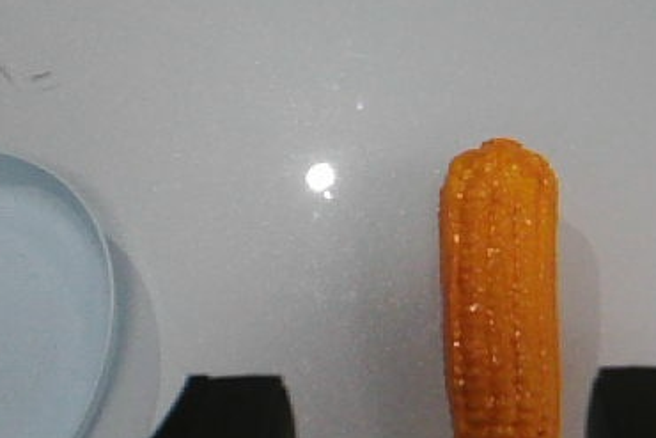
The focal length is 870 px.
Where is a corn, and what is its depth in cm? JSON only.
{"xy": [499, 194], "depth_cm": 32.0}
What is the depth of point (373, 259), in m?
0.366
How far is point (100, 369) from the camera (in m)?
0.349
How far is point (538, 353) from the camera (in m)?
0.301
